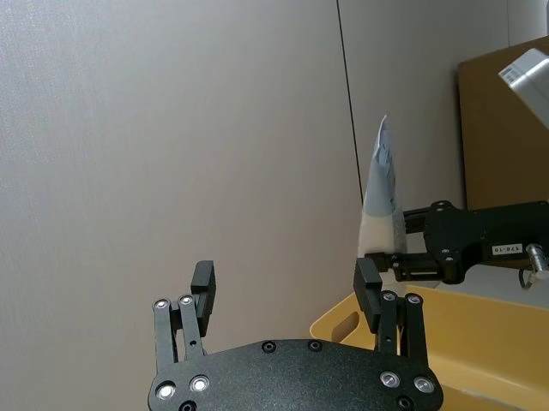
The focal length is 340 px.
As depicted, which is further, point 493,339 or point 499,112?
point 499,112

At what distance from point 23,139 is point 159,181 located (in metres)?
0.116

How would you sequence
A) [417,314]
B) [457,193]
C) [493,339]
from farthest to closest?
[457,193] → [493,339] → [417,314]

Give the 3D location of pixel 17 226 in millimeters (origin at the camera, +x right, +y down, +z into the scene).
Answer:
(-201, 15, 263)

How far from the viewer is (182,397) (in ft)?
0.384

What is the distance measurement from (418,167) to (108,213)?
615 mm

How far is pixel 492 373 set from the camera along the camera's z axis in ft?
1.566

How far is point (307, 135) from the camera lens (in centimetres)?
48.5

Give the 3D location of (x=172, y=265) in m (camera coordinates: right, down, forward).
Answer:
(-0.105, 0.061, 0.350)

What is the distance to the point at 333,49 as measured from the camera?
522 mm

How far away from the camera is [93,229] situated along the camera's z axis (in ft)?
0.981

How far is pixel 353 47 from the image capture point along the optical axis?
0.554 m

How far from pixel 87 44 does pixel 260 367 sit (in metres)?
0.307

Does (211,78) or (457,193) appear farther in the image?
(457,193)

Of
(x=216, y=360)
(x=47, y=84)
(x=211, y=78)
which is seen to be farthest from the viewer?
(x=211, y=78)

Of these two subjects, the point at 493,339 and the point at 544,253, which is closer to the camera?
the point at 544,253

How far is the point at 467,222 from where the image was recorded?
0.947 feet

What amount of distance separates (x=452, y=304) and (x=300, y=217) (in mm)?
270

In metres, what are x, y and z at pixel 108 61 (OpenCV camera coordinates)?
(-0.151, -0.133, 0.305)

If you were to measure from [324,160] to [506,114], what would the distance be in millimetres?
527

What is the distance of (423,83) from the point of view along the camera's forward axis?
71.2cm

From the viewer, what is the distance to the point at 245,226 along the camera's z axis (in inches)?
16.26

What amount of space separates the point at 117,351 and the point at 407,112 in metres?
0.634
